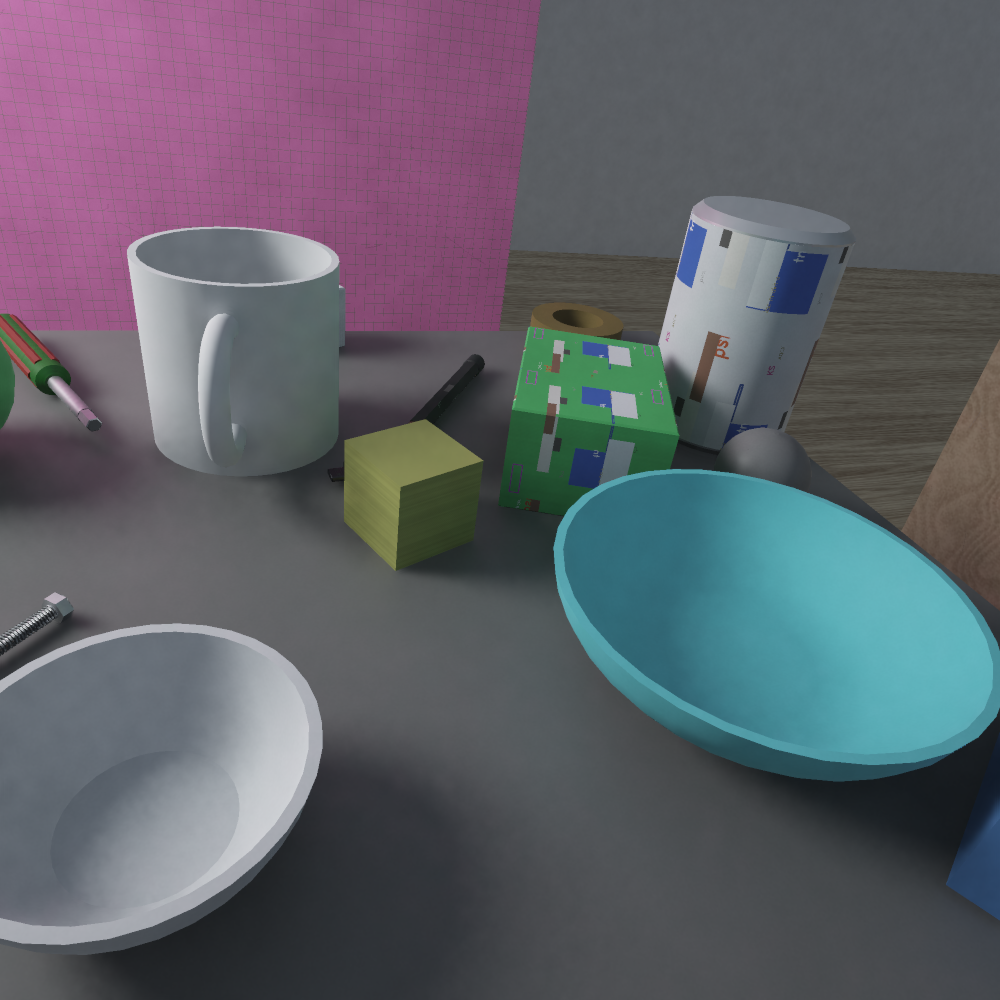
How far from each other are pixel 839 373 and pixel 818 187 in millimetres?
1632

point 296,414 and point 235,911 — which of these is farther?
point 296,414

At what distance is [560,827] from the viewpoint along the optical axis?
190 mm

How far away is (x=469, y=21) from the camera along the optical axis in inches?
26.45

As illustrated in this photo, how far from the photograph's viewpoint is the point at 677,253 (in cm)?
376.4

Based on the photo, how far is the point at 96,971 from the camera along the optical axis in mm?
150

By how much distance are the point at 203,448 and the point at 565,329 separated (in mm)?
229

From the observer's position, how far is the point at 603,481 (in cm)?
29.8

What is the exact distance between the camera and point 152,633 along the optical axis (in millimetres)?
189

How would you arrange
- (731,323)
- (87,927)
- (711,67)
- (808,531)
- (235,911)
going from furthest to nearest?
(711,67), (731,323), (808,531), (235,911), (87,927)

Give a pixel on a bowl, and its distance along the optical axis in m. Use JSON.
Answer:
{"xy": [145, 782], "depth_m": 0.182}

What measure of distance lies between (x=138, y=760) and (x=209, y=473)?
14.3 cm

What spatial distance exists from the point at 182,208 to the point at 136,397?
0.418m

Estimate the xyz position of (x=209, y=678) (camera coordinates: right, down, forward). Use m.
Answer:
(-0.075, 0.046, 0.193)

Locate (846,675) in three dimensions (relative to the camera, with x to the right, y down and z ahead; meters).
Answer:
(0.114, 0.058, 0.244)

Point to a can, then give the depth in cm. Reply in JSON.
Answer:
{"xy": [747, 314], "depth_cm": 33.1}

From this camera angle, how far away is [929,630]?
0.786 ft

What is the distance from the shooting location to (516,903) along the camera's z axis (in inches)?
6.78

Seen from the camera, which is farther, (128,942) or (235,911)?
(235,911)
